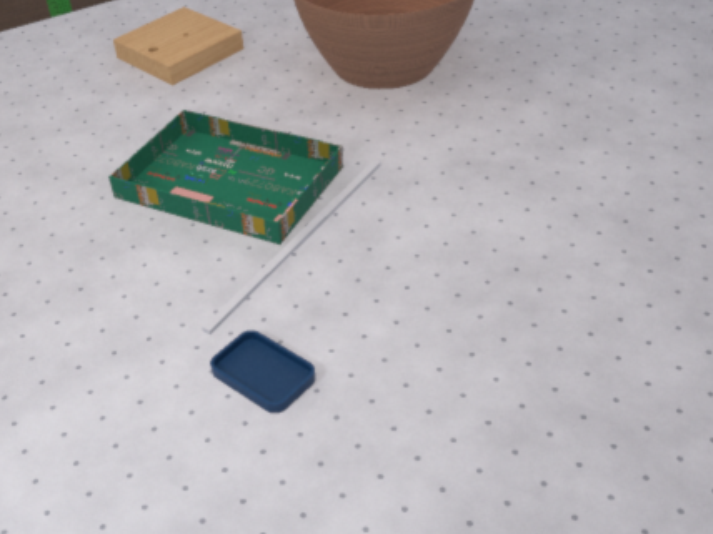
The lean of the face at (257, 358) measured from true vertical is 90 degrees.
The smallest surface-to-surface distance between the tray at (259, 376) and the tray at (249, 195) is 5.1 inches.
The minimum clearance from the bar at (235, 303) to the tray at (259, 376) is 1.2 inches.
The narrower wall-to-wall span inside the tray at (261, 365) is 2.0 inches.
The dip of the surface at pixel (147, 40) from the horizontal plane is 1 degree.
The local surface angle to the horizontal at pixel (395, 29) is 79 degrees.
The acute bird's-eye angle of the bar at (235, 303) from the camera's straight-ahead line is 33 degrees.
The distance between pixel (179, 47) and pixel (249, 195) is 12.5 inches.
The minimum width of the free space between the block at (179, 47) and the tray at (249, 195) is 4.4 inches.
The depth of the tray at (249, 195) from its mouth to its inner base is 1.0 inches.
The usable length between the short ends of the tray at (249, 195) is 8.0 inches.
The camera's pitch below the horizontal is 41 degrees.
